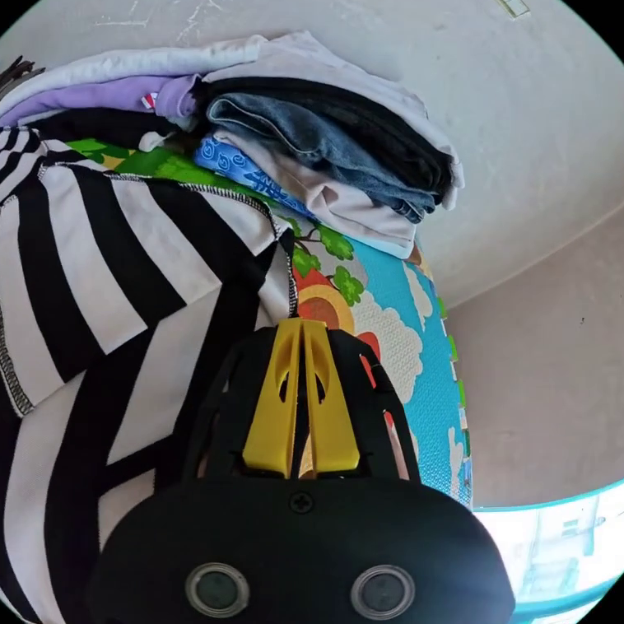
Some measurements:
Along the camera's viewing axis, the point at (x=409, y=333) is 34.1cm out.
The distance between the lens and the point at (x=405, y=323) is 34.6cm.
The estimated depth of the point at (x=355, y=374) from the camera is 8.5cm.
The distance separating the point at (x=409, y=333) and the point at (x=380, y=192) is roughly 20.9cm.
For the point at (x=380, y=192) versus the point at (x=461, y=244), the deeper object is the point at (x=461, y=244).
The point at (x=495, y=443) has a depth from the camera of 91.9cm.
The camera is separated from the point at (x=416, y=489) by 4.5cm.
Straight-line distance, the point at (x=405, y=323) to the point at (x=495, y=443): 125.1cm.
